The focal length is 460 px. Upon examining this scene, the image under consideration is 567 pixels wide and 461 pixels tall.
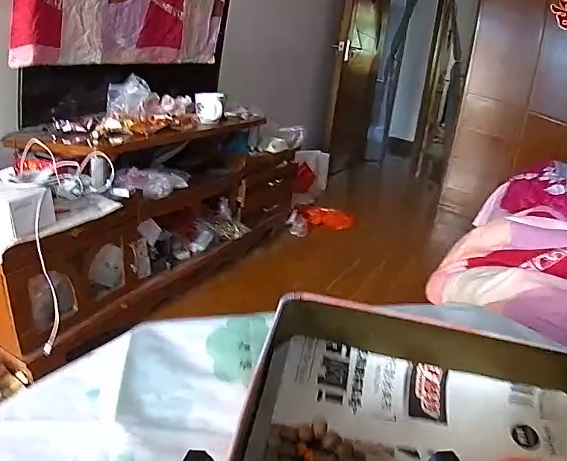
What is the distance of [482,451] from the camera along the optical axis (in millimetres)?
200

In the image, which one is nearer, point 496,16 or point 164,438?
point 164,438

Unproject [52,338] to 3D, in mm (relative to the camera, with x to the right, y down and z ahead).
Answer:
(-575, 234, 1010)

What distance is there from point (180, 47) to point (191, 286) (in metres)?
0.878

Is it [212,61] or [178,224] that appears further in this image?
[212,61]

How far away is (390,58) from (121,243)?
3.285 m

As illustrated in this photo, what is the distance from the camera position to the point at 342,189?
308.3 centimetres

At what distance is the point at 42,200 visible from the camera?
0.890 m

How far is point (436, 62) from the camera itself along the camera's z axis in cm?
365.3

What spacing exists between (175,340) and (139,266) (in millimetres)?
1138

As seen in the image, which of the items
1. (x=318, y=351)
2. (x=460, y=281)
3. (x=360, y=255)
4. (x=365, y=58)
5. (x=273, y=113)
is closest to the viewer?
(x=318, y=351)

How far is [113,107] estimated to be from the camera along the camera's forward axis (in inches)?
50.22

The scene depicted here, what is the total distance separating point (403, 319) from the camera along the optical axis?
0.756ft

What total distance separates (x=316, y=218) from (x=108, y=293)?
130.1 cm

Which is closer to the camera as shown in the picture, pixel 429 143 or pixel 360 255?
pixel 360 255

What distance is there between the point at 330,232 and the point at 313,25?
4.517 feet

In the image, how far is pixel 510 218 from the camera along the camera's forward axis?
0.939 meters

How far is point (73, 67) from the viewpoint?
122.0 cm

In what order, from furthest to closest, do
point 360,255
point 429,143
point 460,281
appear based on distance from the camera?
point 429,143, point 360,255, point 460,281

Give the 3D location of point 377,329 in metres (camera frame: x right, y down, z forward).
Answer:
(0.050, 0.052, 0.236)

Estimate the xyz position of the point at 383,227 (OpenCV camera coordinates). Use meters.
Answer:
(0.542, -0.025, 2.466)

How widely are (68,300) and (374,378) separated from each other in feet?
3.348

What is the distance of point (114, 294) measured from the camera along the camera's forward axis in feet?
4.042
